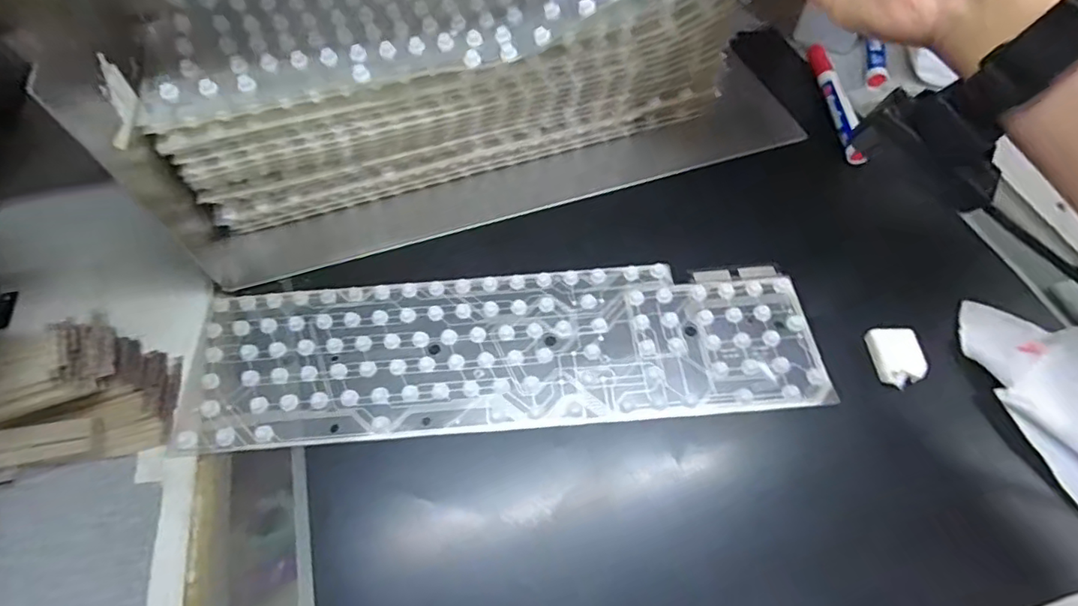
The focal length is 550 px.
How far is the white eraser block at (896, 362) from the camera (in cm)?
33.4
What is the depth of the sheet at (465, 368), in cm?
35.8
